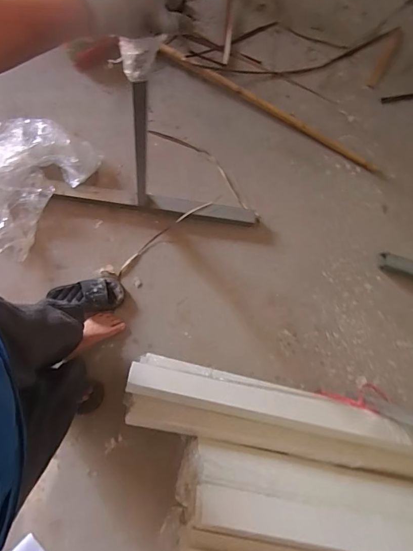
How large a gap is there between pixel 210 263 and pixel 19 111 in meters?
0.879

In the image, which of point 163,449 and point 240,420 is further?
point 163,449

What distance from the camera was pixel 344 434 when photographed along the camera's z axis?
108.9cm

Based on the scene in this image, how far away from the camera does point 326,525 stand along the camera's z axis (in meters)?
0.993

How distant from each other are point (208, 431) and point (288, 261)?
584mm

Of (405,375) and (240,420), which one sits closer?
(240,420)

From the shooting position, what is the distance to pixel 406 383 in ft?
4.400

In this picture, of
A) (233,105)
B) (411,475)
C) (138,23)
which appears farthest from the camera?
(233,105)

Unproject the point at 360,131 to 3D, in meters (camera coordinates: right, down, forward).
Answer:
(0.569, -0.555, 1.378)

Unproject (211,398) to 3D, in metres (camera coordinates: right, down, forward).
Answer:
(0.006, 0.298, 1.055)

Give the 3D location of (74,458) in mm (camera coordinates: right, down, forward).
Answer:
(-390, 504, 1175)

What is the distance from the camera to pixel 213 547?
3.049 ft

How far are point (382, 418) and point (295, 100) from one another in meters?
1.056

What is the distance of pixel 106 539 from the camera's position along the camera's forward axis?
1.176 metres

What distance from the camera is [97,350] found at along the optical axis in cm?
123.0

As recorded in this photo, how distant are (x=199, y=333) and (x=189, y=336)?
1.40 inches

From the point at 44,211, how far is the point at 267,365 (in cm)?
89.3

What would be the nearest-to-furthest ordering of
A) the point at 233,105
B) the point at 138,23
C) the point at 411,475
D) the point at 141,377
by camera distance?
the point at 138,23, the point at 141,377, the point at 411,475, the point at 233,105

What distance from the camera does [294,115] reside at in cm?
134.7

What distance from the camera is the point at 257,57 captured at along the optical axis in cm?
135.6

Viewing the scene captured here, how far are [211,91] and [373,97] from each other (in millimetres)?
611

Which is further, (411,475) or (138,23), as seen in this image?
(411,475)

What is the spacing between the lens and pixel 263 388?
3.751ft
